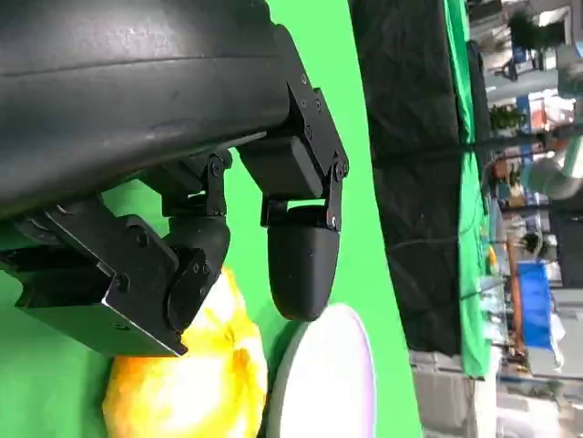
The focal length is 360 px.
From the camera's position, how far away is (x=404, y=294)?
3.467 ft

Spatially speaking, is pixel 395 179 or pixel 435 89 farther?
pixel 395 179

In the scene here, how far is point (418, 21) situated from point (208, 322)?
0.867 m

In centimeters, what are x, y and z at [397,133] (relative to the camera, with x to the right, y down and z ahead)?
(25.8, -22.2, 91.4)

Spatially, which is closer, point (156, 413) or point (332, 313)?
point (156, 413)

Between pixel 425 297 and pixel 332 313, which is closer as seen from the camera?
pixel 332 313

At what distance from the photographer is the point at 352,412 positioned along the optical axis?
0.383 m

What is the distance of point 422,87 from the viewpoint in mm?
849

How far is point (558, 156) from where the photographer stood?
141.2 centimetres

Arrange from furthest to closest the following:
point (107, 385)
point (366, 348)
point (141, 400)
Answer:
point (366, 348)
point (107, 385)
point (141, 400)

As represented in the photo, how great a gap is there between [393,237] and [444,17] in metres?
0.551

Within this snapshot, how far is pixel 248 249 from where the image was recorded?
0.272 meters

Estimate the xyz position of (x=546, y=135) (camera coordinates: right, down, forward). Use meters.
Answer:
(0.525, -0.179, 0.746)

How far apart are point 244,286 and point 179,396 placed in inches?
4.45

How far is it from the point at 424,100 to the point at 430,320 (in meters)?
0.615

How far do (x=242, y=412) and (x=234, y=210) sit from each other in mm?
134

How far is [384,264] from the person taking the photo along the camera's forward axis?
558 millimetres

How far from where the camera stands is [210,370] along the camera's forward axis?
170 mm

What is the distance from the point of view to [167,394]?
15.1 cm

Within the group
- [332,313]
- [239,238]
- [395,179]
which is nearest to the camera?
[239,238]

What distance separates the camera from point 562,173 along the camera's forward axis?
135.9 centimetres

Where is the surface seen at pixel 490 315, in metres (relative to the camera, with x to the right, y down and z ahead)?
(0.550, 0.270, 1.009)
